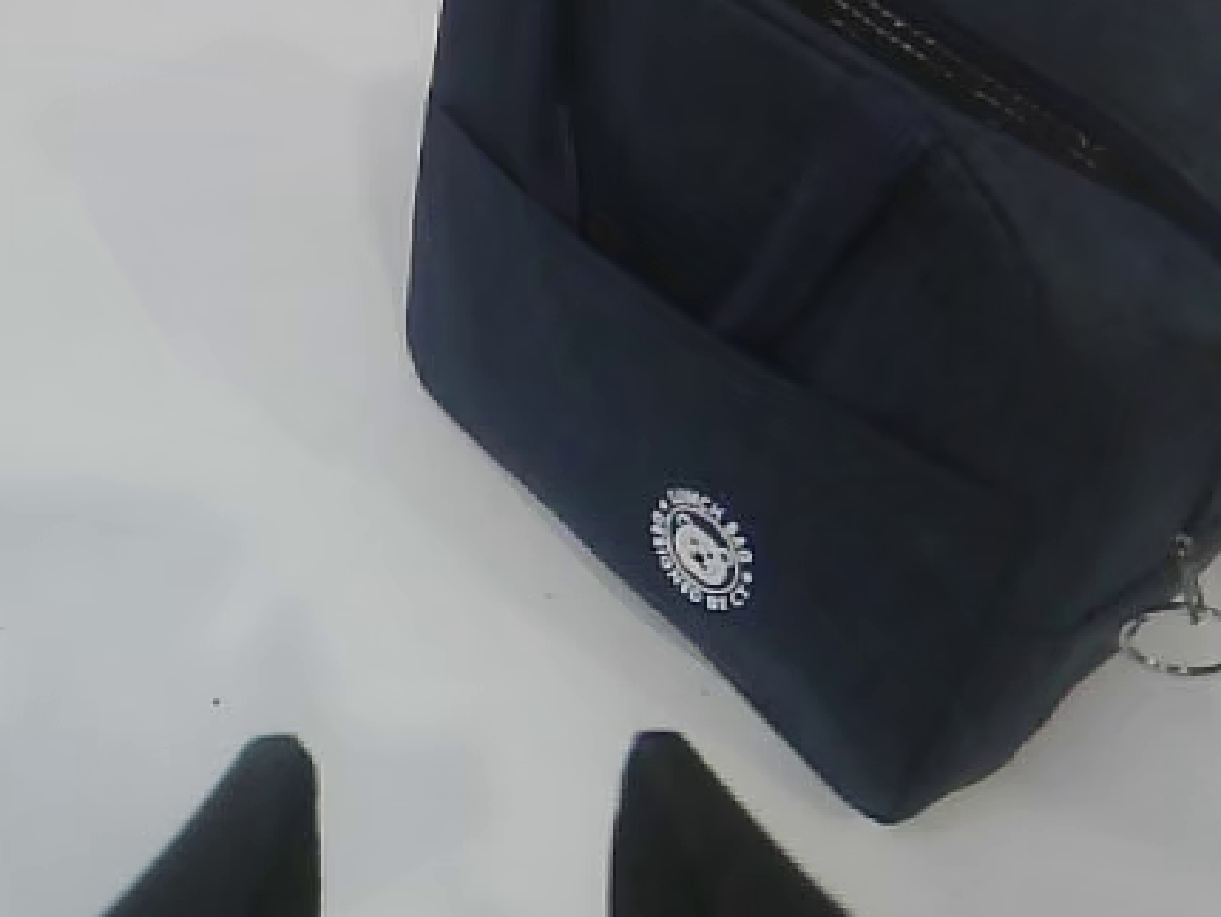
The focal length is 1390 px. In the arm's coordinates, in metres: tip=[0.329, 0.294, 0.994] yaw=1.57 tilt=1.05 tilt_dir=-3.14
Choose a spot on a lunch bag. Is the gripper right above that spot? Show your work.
Lunch bag: pixel (864, 313)
Spot straight below the gripper: below the image
Offset right in the image ≈ 0.088 m
Offset up in the image ≈ 0.165 m
Image right, in the arm's axes = (cos(yaw), sin(yaw)) = (cos(1.57), sin(1.57)) = (0.001, 1.000)
Image up, in the arm's axes = (-sin(yaw), cos(yaw)) = (-1.000, 0.001)
Move = offset right × image right + offset up × image up = 0.088 × (0.001, 1.000) + 0.165 × (-1.000, 0.001) = (-0.165, 0.088) m
Target = tip + move = (0.329, 0.294) + (-0.165, 0.088) = (0.164, 0.382) m
Length of the move = √((-0.165)² + 0.088²) = 0.187 m
Lined up (within 0.02 m)? 0.187 ≥ 0.02, so no
